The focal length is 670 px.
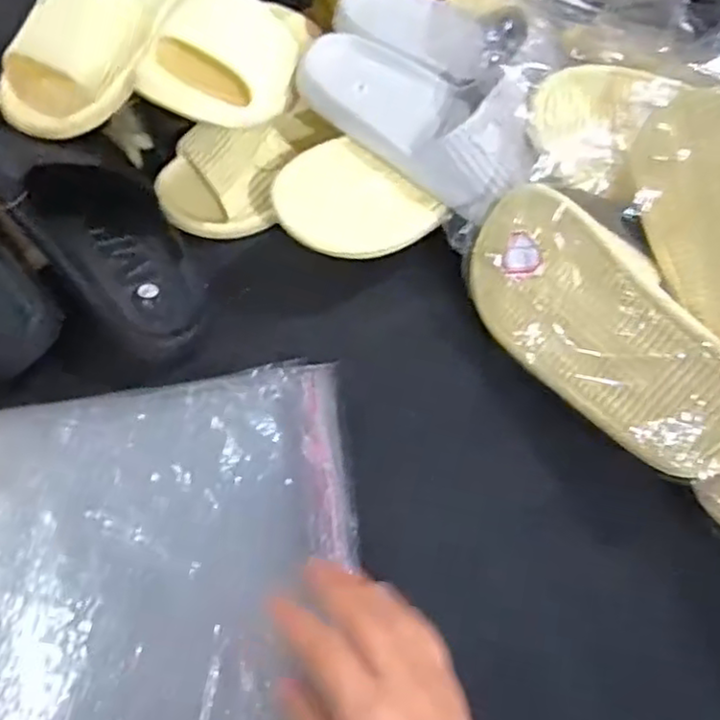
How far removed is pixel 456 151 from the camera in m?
0.536

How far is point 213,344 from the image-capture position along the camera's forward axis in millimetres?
555

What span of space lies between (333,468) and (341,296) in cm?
17.2

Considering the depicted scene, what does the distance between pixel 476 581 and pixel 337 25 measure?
19.21 inches

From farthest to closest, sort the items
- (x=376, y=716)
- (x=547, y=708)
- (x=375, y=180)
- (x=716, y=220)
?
(x=375, y=180) > (x=716, y=220) > (x=547, y=708) > (x=376, y=716)

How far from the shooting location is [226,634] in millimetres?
412

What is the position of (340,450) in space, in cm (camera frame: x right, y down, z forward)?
(-1.3, 6.5, 47.3)

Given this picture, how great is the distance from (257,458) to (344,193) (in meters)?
0.226

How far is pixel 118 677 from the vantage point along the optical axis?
409 millimetres

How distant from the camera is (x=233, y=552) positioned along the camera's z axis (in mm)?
441

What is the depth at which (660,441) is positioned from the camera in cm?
40.4

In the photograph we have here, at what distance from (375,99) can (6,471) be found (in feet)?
1.347

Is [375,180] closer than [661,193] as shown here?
No

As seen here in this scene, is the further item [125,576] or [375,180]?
[375,180]

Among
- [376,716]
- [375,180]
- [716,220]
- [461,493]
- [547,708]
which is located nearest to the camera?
[376,716]

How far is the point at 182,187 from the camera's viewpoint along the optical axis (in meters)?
0.633

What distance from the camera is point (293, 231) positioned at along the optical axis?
54.5 centimetres

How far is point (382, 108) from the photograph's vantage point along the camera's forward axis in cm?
57.7

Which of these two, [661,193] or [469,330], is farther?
[469,330]

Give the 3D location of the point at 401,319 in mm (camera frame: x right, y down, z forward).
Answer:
(35, -32, 559)

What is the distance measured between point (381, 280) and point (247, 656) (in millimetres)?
316

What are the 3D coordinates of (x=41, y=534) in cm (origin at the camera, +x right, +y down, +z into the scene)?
(-22.3, 12.4, 47.2)

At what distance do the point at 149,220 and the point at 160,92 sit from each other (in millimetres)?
98
